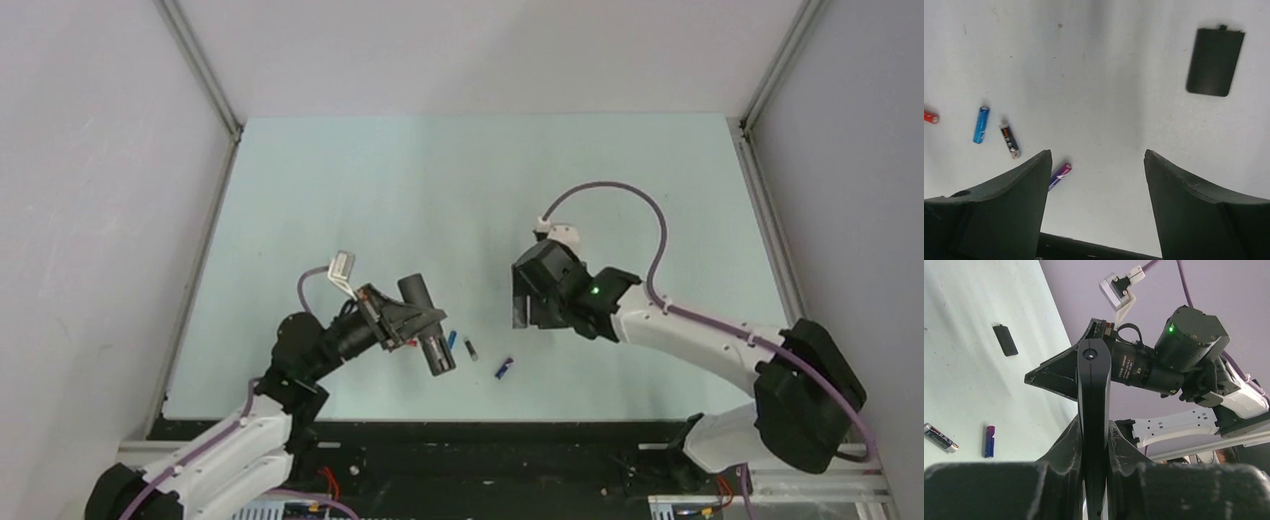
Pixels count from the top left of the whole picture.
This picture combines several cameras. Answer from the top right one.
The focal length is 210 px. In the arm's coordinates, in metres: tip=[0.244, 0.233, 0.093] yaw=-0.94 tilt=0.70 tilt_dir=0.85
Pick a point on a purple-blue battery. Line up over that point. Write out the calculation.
Purple-blue battery: pixel (1059, 175)
Going straight down, the gripper lands at: (1112, 131)
Offset right in the picture: about -0.059 m
Offset up in the picture: about -0.051 m
Picture right, in the arm's axes = (cos(yaw), sin(yaw)) = (cos(-0.94), sin(-0.94)) = (0.590, -0.808)
Picture up, in the arm's axes = (-sin(yaw), cos(yaw)) = (0.808, 0.590)
Move = offset right * picture right + offset up * picture up = -0.059 * (0.590, -0.808) + (-0.051) * (0.808, 0.590) = (-0.076, 0.018) m
New position = tip + move = (0.244, 0.233) + (-0.076, 0.018) = (0.168, 0.251) m
Length of the move = sqrt((-0.076)^2 + 0.018^2) = 0.078 m
Lined up before moving (within 0.02 m)? 0.078 >= 0.02, so no
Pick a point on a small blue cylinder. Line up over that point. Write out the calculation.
Small blue cylinder: pixel (980, 124)
Going straight down, the gripper lands at: (1112, 131)
Offset right in the picture: about -0.149 m
Offset up in the picture: about 0.006 m
Picture right, in the arm's axes = (cos(yaw), sin(yaw)) = (cos(-0.94), sin(-0.94)) = (0.590, -0.808)
Picture up, in the arm's axes = (-sin(yaw), cos(yaw)) = (0.808, 0.590)
Move = offset right * picture right + offset up * picture up = -0.149 * (0.590, -0.808) + 0.006 * (0.808, 0.590) = (-0.083, 0.124) m
New position = tip + move = (0.244, 0.233) + (-0.083, 0.124) = (0.161, 0.357) m
Length of the move = sqrt((-0.083)^2 + 0.124^2) = 0.149 m
Lined up before moving (within 0.02 m)? 0.149 >= 0.02, so no
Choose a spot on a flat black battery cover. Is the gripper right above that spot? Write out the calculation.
Flat black battery cover: pixel (1214, 61)
Going straight down, the gripper lands at: (1112, 131)
Offset right in the picture: about 0.093 m
Offset up in the picture: about 0.068 m
Picture right, in the arm's axes = (cos(yaw), sin(yaw)) = (cos(-0.94), sin(-0.94)) = (0.590, -0.808)
Picture up, in the arm's axes = (-sin(yaw), cos(yaw)) = (0.808, 0.590)
Move = offset right * picture right + offset up * picture up = 0.093 * (0.590, -0.808) + 0.068 * (0.808, 0.590) = (0.110, -0.035) m
New position = tip + move = (0.244, 0.233) + (0.110, -0.035) = (0.354, 0.198) m
Length of the move = sqrt(0.110^2 + (-0.035)^2) = 0.115 m
Lined up (within 0.02 m)? 0.115 >= 0.02, so no
